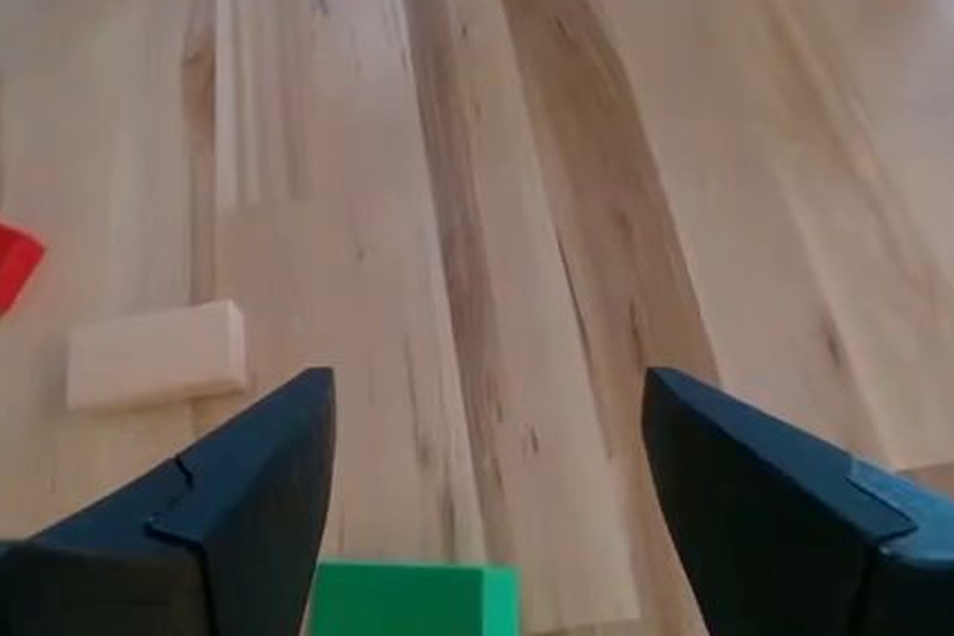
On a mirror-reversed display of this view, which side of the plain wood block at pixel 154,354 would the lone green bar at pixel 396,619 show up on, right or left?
left

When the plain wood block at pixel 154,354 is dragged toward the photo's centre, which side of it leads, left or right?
right

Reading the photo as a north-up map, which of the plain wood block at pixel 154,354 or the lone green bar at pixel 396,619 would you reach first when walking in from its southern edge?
the lone green bar

